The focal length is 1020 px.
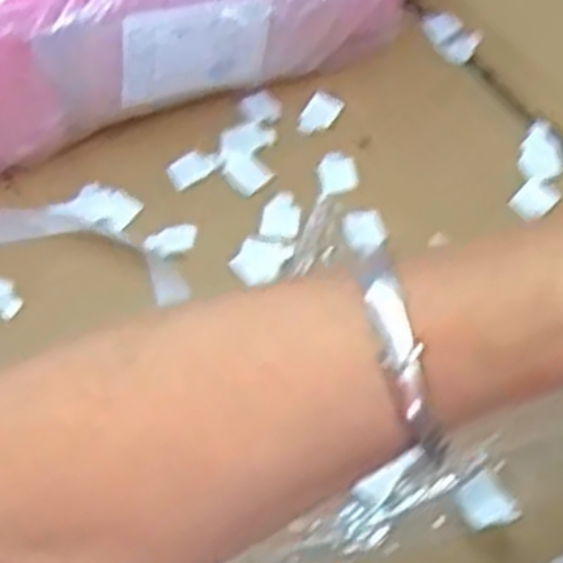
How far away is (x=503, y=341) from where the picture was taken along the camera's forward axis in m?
0.242

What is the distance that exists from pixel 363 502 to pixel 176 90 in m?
0.248

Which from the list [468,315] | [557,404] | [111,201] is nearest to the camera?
[468,315]

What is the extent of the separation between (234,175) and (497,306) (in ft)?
1.066

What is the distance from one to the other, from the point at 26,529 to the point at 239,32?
338mm

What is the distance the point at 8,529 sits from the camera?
0.249 m

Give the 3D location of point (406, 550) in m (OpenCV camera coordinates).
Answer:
(0.048, 0.104, 0.420)

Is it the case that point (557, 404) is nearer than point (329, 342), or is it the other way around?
point (329, 342)

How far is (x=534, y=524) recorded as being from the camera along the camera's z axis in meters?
0.430

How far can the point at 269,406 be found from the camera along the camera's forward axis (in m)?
0.244

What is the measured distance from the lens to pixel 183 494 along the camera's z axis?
25.4 centimetres

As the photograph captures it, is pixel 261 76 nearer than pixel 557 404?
No

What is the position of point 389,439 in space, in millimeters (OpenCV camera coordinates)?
(26, 38, 260)

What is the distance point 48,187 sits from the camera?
558 mm

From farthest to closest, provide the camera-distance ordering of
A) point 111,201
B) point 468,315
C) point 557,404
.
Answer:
point 111,201 > point 557,404 > point 468,315

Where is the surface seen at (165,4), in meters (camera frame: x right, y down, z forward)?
(-0.058, -0.139, 0.497)

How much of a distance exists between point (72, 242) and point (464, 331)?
31.3 centimetres

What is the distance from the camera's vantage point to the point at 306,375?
0.806ft

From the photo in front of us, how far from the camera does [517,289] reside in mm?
242

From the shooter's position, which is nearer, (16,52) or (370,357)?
(370,357)

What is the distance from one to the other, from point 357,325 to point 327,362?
0.012 meters

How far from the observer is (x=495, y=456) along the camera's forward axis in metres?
0.448

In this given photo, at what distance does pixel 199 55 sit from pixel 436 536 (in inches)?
10.52
